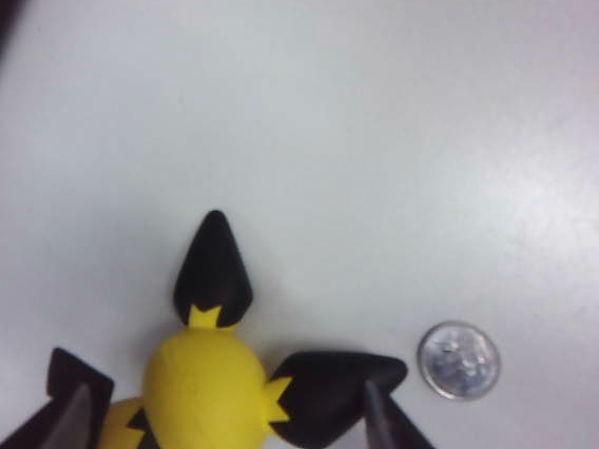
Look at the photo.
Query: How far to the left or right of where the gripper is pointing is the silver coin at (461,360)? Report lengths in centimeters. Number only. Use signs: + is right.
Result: +5.5
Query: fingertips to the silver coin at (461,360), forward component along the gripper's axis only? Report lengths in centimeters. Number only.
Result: 1.7
